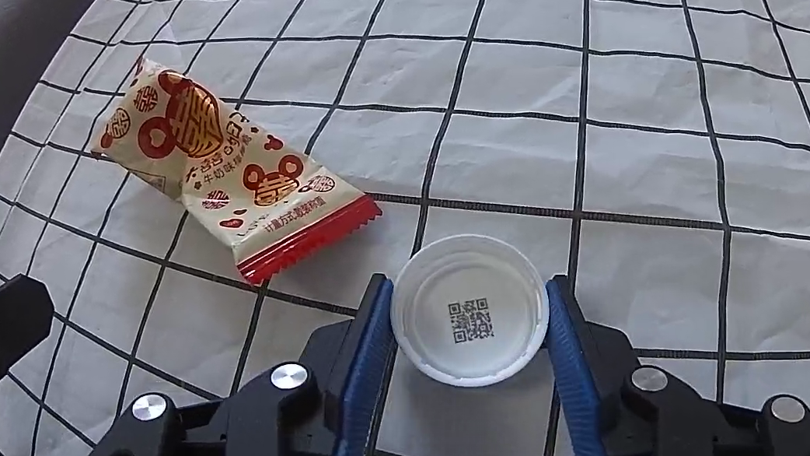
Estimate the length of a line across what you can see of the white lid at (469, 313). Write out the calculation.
Actual size ≈ 4.1 cm
Edges: (469, 234), (469, 386)
Size in the image = 386 − 234 = 152 px
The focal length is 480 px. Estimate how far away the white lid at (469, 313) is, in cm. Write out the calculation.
Distance = focal length × actual size / size in the image = 480 × 4.1 / 152 = 12.9 cm
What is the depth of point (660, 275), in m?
0.129
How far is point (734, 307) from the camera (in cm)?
12.1
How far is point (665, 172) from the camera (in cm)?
14.3
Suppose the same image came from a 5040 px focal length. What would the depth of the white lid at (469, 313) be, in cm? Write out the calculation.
Distance = focal length × actual size / size in the image = 5040 × 4.1 / 152 = 135.9 cm
